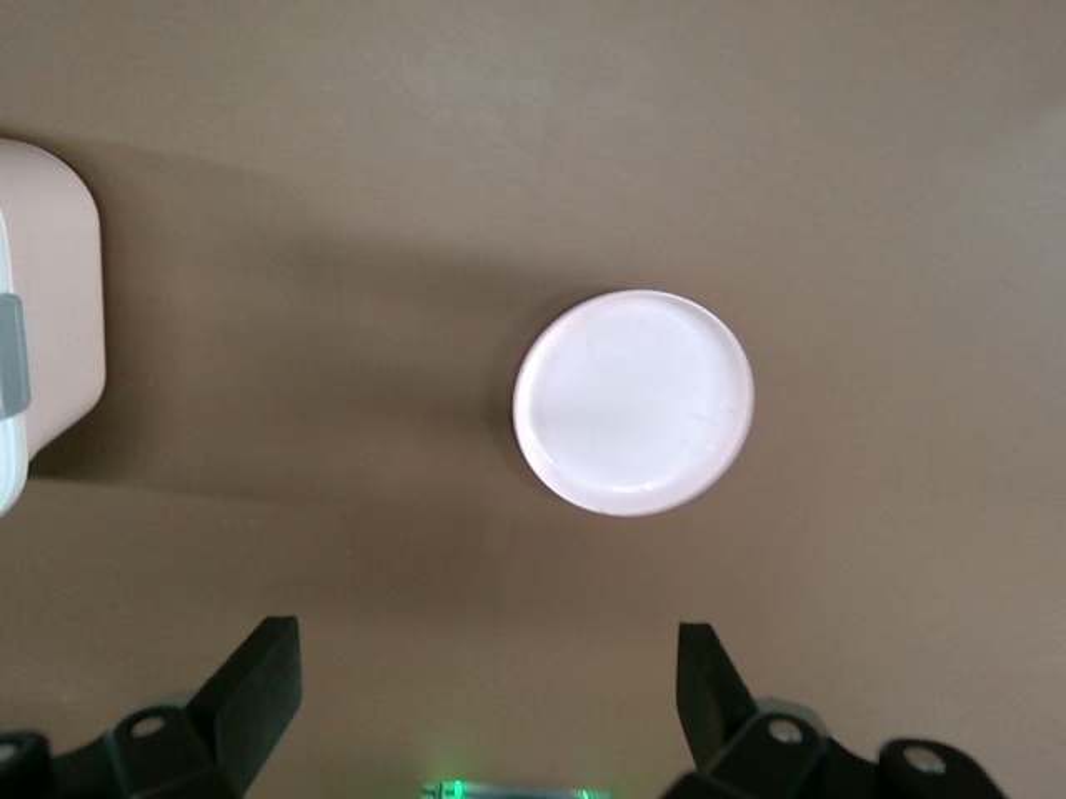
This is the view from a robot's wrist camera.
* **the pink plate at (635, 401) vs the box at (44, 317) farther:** the pink plate
